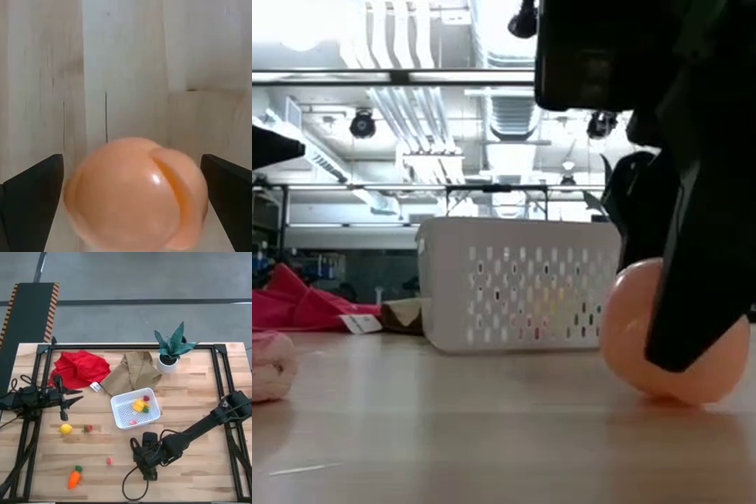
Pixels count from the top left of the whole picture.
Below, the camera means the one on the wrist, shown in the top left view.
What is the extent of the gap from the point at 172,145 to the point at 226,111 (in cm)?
3.5

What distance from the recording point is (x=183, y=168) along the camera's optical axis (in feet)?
0.291

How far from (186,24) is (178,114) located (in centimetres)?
5.1

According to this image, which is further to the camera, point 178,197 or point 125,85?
point 125,85

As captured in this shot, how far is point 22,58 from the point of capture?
0.128 meters

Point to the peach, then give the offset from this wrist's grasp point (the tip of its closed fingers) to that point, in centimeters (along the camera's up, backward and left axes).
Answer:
[135, 194], offset (-0.6, 2.8, 0.3)

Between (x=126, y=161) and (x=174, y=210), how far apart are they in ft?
0.083

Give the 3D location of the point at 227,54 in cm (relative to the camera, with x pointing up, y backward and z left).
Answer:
(3.9, -12.8, -5.6)

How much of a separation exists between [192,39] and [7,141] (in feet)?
0.387

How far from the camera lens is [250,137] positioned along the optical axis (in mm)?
125

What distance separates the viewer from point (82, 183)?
8.5 cm

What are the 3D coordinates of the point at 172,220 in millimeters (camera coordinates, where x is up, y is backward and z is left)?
(-35, -85, -17)

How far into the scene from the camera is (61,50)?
0.128 m

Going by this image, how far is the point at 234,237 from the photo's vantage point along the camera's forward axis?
86 millimetres

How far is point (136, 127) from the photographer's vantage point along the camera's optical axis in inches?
4.93

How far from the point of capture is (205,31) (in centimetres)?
12.9

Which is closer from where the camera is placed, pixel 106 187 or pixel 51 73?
pixel 106 187
